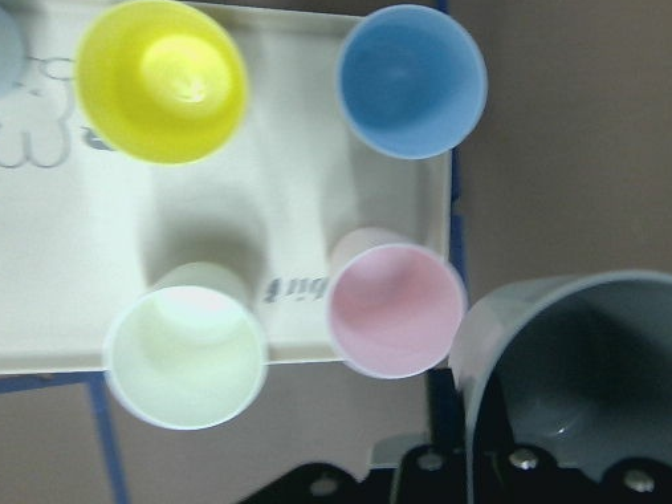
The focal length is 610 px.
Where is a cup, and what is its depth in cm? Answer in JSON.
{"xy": [412, 78], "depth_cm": 36.7}
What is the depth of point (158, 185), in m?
0.365
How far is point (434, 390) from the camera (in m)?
0.145
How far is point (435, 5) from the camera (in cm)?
38.6
